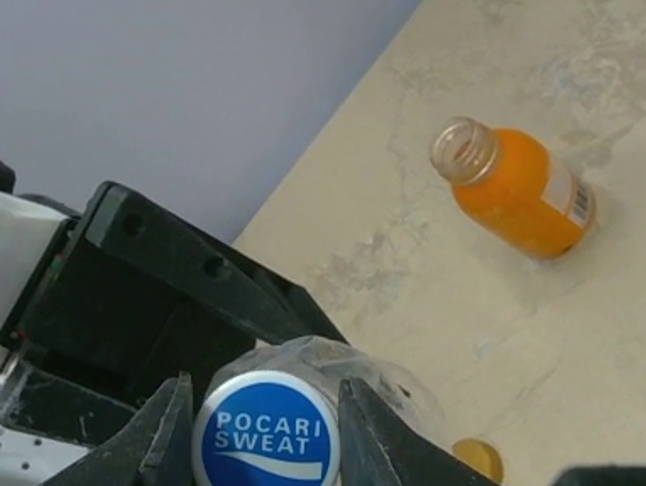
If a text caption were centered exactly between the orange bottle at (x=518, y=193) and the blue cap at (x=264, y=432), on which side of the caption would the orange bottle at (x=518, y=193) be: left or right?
Right.

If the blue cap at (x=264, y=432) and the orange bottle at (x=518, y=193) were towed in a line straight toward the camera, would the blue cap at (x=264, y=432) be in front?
Yes.

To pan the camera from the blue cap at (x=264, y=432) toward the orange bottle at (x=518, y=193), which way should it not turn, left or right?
Left.

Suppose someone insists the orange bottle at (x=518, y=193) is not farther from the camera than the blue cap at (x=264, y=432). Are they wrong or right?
Wrong.

